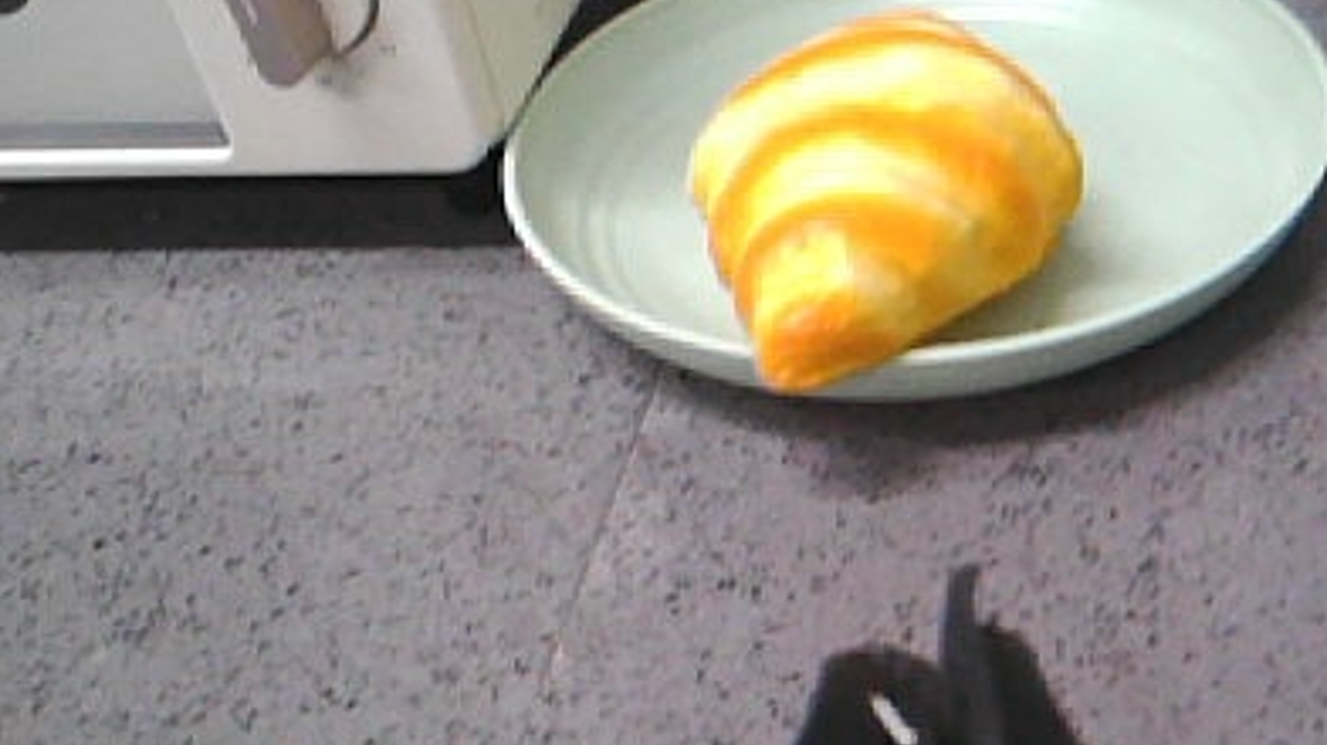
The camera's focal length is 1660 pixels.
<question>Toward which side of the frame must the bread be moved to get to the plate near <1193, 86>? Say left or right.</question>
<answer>right</answer>
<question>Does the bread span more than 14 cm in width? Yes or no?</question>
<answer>no</answer>
